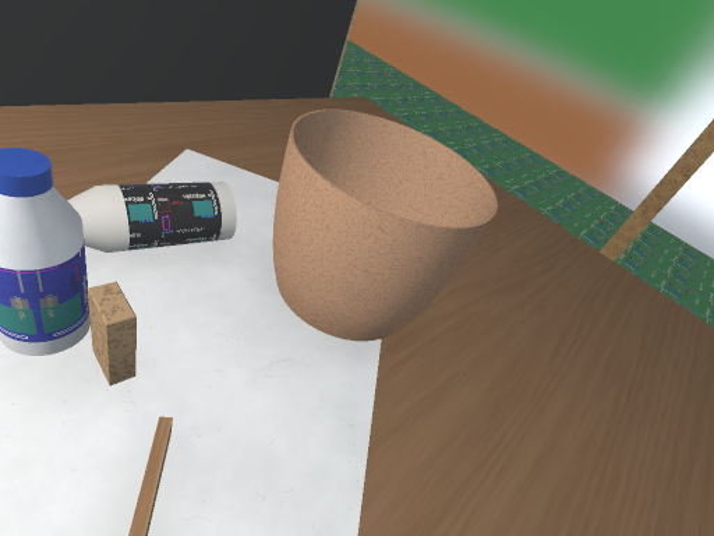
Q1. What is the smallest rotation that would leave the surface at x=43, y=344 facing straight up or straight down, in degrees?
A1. 89

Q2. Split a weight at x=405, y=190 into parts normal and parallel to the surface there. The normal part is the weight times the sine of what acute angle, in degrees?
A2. 4

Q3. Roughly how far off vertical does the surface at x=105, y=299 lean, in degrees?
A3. 89

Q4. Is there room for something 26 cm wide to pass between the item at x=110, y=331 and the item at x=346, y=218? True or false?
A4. False.

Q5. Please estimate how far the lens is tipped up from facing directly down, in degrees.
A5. 53

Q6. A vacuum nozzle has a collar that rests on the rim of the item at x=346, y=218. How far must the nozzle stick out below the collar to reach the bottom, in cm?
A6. 15

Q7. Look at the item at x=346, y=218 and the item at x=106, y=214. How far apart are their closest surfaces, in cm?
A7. 4

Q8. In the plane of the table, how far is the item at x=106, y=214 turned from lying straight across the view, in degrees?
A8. 34

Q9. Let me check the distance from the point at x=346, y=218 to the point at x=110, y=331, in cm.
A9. 17

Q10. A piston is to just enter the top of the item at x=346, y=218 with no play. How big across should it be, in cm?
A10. 18

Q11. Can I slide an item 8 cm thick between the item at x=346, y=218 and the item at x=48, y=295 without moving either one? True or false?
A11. True.

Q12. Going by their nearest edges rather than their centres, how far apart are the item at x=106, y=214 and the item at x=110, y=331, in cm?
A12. 9

